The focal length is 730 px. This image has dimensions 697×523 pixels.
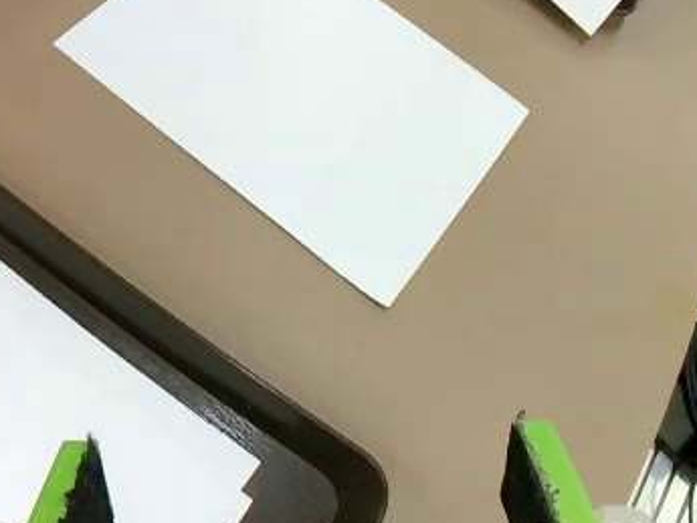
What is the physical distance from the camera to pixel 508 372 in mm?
480

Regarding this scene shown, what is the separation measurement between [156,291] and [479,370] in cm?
21.5

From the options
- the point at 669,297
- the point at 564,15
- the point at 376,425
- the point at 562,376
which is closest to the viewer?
the point at 376,425

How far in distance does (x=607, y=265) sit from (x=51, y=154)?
0.41 meters

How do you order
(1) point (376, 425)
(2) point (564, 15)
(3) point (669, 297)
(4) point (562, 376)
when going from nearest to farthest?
(1) point (376, 425), (4) point (562, 376), (3) point (669, 297), (2) point (564, 15)

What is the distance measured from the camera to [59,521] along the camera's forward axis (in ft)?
0.35

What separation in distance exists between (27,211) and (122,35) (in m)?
0.15

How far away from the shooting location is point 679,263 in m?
0.56

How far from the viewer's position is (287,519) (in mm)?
404

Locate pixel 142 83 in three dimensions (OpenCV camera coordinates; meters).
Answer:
(-0.141, -0.123, 0.478)

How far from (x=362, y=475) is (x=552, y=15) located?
1.429ft

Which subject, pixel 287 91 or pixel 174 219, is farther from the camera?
pixel 287 91

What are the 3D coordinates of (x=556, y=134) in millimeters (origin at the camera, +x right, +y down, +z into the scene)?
(169, -101, 566)

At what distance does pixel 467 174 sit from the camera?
1.722 ft

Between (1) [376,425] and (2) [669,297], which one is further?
(2) [669,297]

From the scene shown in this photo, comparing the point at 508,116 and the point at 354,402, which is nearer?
the point at 354,402

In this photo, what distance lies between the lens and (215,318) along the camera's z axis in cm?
43.6

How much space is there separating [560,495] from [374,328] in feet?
1.15

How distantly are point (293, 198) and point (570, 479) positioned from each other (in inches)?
14.82

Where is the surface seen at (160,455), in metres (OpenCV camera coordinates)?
(-0.106, 0.111, 0.395)

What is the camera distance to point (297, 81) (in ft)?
1.68

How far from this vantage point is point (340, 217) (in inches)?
19.05

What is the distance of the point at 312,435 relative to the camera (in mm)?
421
